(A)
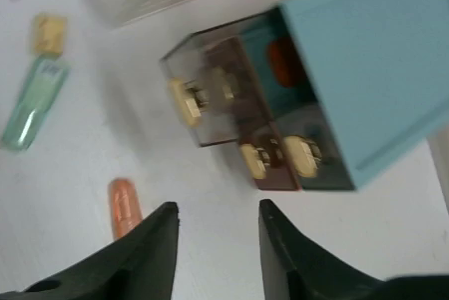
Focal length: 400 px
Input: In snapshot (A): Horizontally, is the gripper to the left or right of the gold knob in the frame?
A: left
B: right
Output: A: left
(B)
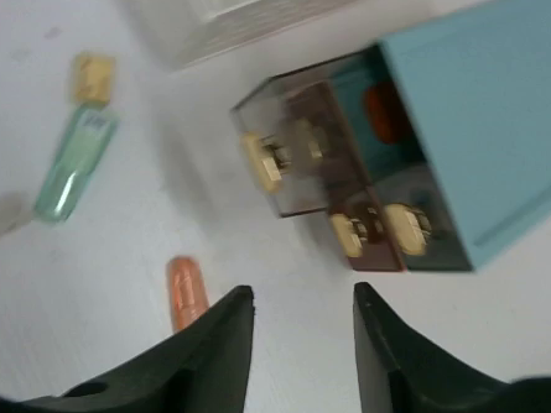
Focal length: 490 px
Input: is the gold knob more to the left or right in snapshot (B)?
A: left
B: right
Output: B: right
